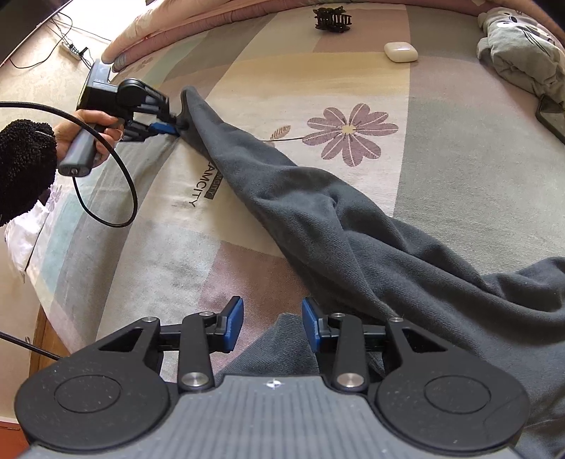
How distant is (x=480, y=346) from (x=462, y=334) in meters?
0.023

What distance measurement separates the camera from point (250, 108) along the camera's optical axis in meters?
0.369

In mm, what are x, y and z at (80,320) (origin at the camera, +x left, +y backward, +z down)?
(345, -358, 137)

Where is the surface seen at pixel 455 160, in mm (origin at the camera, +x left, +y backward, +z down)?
(-193, -224, -89)

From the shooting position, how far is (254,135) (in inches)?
13.52

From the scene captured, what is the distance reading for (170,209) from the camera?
347 millimetres

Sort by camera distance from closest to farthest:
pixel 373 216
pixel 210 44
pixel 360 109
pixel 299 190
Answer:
pixel 373 216 < pixel 299 190 < pixel 360 109 < pixel 210 44

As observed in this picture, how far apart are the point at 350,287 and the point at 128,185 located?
42.1cm

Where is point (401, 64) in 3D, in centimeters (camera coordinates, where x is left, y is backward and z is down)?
(-19.0, -29.6, -27.0)

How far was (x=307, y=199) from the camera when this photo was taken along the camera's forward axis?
0.241 meters

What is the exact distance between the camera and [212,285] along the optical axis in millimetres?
280

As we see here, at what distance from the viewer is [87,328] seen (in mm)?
344

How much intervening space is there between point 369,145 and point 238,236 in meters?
0.181

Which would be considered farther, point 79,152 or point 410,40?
point 410,40

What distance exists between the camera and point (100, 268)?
37.4 cm

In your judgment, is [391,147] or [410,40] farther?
[410,40]

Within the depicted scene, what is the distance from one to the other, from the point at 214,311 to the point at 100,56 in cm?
192.0

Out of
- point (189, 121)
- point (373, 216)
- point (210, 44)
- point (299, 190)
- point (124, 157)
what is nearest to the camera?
point (373, 216)

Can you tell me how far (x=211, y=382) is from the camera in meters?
0.056

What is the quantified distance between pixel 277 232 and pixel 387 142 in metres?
0.167

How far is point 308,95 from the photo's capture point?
336 mm

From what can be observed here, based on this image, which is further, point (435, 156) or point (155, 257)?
point (155, 257)

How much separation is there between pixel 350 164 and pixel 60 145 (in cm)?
35.2
